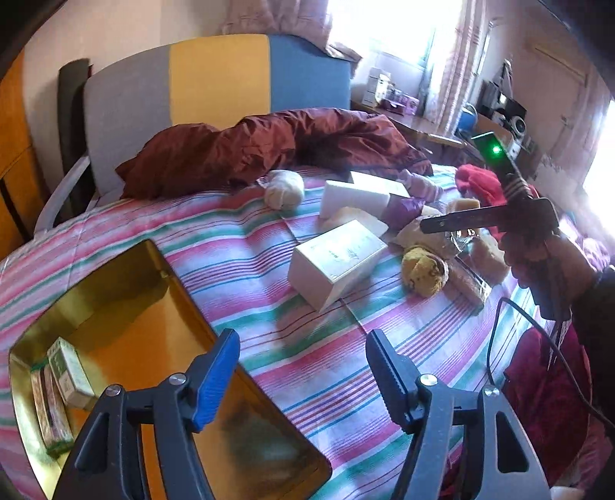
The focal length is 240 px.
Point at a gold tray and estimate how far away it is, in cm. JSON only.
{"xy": [135, 329], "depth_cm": 20.0}
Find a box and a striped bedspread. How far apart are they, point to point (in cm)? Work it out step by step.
Box: at (327, 264), depth ≈ 20.6 cm
Striped bedspread: at (229, 247), depth ≈ 28.5 cm
Gap in the image plane ≈ 11.5 cm
Depth gap = 28.5 - 20.6 = 7.9 cm
Total distance = √(gap in the image plane² + depth gap²) = √(11.5² + 7.9²) = 14.0 cm
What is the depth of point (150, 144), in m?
0.347
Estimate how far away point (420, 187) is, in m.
0.410
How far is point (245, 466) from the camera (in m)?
0.139
